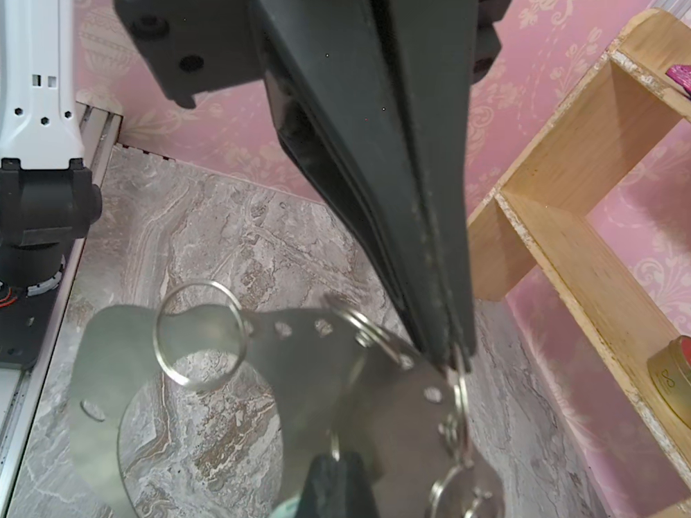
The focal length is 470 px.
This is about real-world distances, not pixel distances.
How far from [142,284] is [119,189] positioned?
0.494 ft

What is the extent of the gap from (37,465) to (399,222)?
16.78 inches

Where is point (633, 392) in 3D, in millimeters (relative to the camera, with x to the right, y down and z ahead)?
(287, 122, 487)

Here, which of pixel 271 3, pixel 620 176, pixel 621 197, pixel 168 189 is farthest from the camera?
pixel 621 197

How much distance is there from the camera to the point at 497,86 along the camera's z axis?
79.6 centimetres

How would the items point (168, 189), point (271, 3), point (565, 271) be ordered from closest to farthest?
point (271, 3) → point (565, 271) → point (168, 189)

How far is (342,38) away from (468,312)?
56 millimetres

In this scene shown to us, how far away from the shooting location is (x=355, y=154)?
8.8 cm

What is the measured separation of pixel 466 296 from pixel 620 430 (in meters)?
0.75

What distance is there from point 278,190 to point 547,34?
0.50 metres

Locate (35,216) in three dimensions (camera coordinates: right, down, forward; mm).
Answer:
(-255, -34, 376)

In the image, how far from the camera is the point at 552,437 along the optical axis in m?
0.72

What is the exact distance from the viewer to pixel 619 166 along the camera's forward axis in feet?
2.27

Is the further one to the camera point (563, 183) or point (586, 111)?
point (563, 183)

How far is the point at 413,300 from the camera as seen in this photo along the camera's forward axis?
9.5 cm

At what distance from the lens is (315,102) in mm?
86

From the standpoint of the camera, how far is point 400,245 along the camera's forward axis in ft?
0.30

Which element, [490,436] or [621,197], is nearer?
[490,436]

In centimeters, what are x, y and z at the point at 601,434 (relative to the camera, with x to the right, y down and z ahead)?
(38.2, 24.3, 73.5)

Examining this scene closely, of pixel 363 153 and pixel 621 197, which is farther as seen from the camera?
pixel 621 197

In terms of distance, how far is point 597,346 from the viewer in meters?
0.52

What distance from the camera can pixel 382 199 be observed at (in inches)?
3.54

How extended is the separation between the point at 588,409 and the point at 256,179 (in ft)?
2.13
